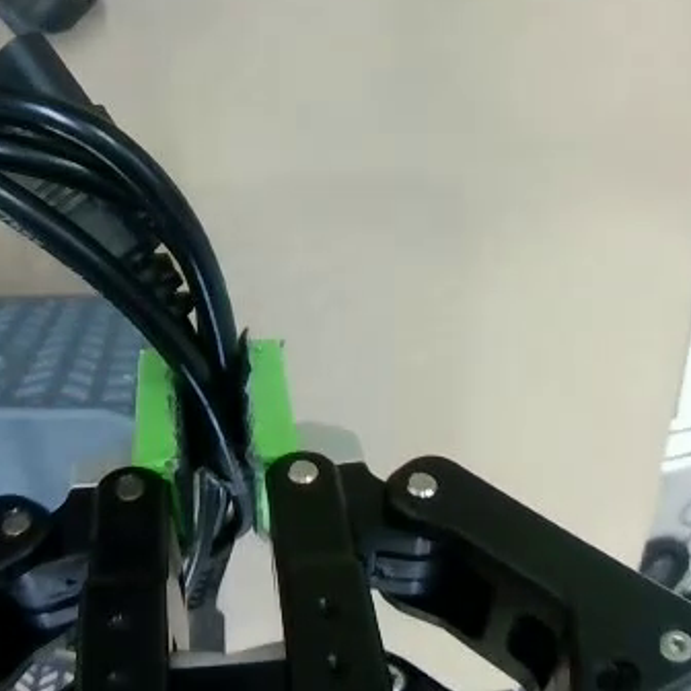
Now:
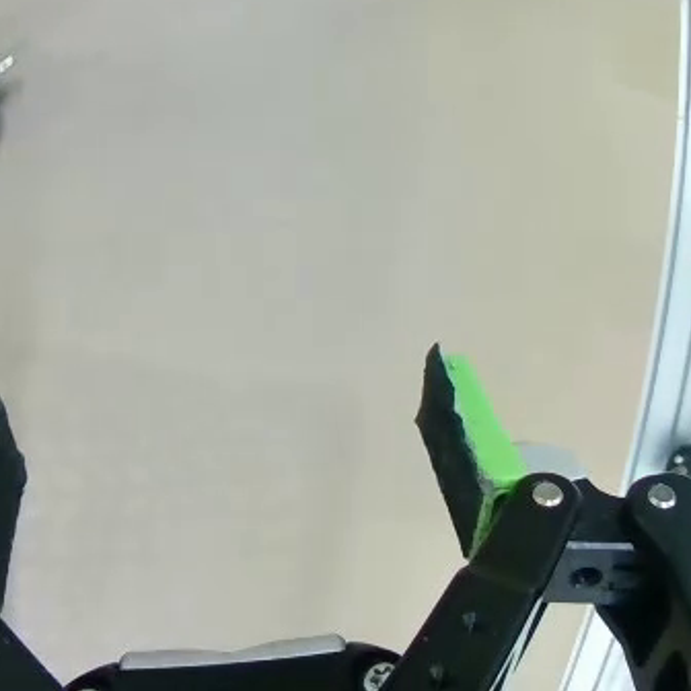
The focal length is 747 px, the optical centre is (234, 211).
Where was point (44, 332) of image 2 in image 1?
[186, 172]
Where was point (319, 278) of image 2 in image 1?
[416, 73]
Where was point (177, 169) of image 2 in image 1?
[273, 3]
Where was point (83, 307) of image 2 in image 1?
[216, 142]
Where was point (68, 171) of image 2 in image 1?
[175, 27]
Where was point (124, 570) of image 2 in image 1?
[296, 361]
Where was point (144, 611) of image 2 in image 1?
[319, 393]
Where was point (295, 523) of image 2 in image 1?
[433, 288]
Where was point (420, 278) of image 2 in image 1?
[503, 57]
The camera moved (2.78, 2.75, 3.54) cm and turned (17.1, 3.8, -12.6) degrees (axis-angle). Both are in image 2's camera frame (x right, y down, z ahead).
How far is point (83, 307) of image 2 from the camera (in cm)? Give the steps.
Match in image 1: (216, 142)
Lens distortion: small
With the camera's turn undone = (216, 142) rotated by (-17.1, -3.8, 12.6) degrees = (157, 358)
Shift in x = 157 − 83 = 74 px
Pixels from centre = 157 − 234 = -77 px
Depth = (focal length × move right − pixels from centre × move ahead) ÷ shift = (747 × 2.78 − (-77) × 3.54) ÷ 74 = (2076.66 − (-272.58)) ÷ 74 = 2349.24 ÷ 74 = 31.7 cm
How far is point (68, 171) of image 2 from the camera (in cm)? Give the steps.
Match in image 1: (175, 27)
Lens distortion: small
With the camera's turn undone = (175, 27) rotated by (-17.1, -3.8, 12.6) degrees = (144, 238)
Shift in x = 144 − 68 = 76 px
Pixels from centre = 144 − 234 = -90 px
Depth = (focal length × move right − pixels from centre × move ahead) ÷ shift = (747 × 2.78 − (-90) × 3.54) ÷ 76 = (2076.66 − (-318.6)) ÷ 76 = 2395.26 ÷ 76 = 31.5 cm
